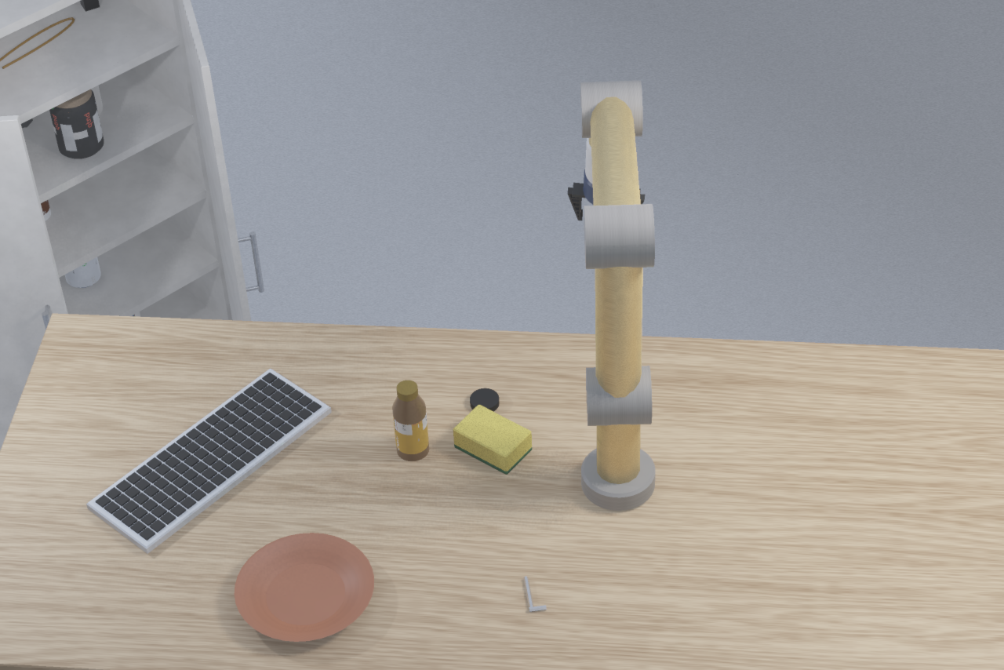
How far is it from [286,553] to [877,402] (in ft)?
2.918

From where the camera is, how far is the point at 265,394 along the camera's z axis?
2.997 meters

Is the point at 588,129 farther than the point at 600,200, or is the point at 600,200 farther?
the point at 588,129

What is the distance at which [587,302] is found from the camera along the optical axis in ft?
14.253

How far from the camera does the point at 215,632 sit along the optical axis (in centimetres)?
269.1

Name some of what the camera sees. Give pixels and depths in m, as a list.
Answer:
- bottle [410, 422]: 2.851 m
- cap [485, 398]: 2.978 m

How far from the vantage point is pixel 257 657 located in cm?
265.7

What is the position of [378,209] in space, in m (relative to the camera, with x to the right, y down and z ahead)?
(-0.282, -0.287, 4.600)

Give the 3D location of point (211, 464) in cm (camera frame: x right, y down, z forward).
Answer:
(-41.7, 18.6, 289.5)

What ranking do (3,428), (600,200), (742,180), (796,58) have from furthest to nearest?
(796,58), (742,180), (3,428), (600,200)

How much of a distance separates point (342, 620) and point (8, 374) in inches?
50.15

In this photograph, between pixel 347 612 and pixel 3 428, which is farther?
pixel 3 428

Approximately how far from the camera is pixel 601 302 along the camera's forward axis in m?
2.602

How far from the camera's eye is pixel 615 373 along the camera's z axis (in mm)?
2668

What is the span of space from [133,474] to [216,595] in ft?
0.834

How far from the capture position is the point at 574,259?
4449 mm

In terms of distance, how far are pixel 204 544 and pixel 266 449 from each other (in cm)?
18.2

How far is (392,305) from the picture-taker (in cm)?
436.0
